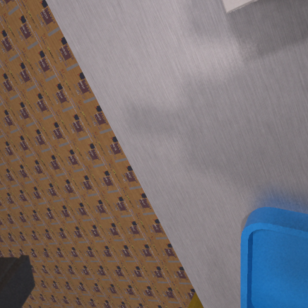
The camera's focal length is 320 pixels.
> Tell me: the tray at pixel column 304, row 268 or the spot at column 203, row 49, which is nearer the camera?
The spot at column 203, row 49.
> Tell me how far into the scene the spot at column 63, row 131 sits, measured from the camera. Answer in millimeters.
1727 millimeters.
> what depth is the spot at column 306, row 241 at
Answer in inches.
10.3 inches.
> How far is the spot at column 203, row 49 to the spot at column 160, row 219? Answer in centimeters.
18.2 centimeters.
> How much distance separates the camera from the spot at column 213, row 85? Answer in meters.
0.240 meters.
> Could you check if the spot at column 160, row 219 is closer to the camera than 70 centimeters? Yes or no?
Yes.
